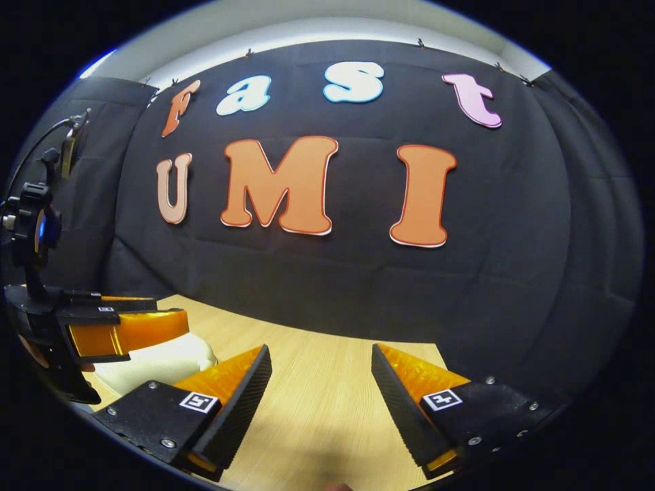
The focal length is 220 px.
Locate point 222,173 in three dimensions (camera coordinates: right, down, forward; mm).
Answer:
(-348, -276, 631)

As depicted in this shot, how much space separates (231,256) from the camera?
0.681m

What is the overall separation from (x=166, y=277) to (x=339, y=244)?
2.770ft

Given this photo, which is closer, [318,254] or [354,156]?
[354,156]

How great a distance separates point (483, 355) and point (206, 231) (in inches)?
43.90

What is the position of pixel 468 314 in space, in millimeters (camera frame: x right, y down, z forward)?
(425, 230, 521)

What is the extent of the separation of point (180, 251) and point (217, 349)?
1.617 ft

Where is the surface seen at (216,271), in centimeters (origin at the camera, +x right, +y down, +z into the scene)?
(-40.2, 10.4, 71.5)

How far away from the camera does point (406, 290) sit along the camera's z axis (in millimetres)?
561

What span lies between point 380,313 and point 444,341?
256 mm

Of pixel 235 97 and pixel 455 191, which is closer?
pixel 455 191

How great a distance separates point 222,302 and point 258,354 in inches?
28.90

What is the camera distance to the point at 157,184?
727 millimetres

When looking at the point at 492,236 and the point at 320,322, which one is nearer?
the point at 492,236

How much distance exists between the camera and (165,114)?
2.206ft

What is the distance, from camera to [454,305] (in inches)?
20.91

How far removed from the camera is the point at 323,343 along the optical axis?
2.027 feet

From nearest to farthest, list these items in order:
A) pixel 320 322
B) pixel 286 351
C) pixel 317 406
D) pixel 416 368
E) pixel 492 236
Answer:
pixel 416 368, pixel 317 406, pixel 492 236, pixel 286 351, pixel 320 322

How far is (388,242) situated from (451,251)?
175 mm

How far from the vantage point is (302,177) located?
566 mm

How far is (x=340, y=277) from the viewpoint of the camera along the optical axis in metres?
0.600

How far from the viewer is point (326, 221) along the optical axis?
22.64 inches

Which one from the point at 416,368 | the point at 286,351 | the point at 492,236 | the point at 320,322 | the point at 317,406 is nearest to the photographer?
the point at 416,368
